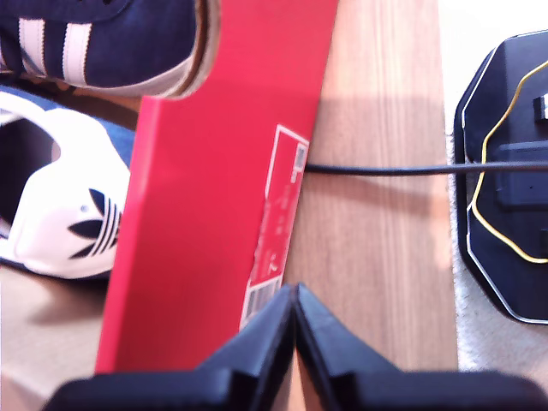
[request] How much distance separates the camera from pixel <326, 155>?
[reply] around 20.0 centimeters
[request] So how far away from us is pixel <402, 135> in this picture?
[reply] around 18.6 centimeters
[request] What depth would a depth sensor at the camera report for pixel <368, 131>?
[reply] around 19.2 centimeters
[request] If I'm looking through this camera, how far away is pixel <398, 27>?
[reply] around 18.7 centimeters
[request] Is pixel <435, 360> out past 8 centimeters from the camera? Write 1 for yes and 0 for no.
[reply] 1
[request] Can you estimate how far pixel <402, 135> is from pixel <398, 27>?
[reply] around 5.2 centimeters
[request] Estimate depth: pixel <319, 99>.
[reply] around 20.1 centimeters
[request] Let me know the depth of pixel <420, 203>.
[reply] around 18.3 centimeters
